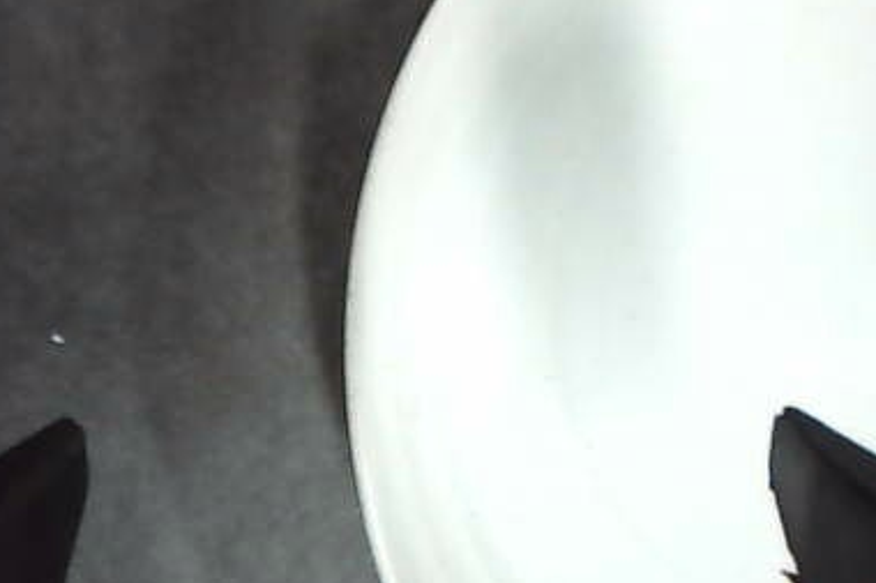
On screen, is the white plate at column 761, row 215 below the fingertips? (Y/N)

N.

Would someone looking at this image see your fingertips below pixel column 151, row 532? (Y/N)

N.

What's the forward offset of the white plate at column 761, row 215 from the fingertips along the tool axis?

About 7.6 cm along the axis.

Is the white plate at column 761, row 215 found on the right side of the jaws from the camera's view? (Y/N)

Y

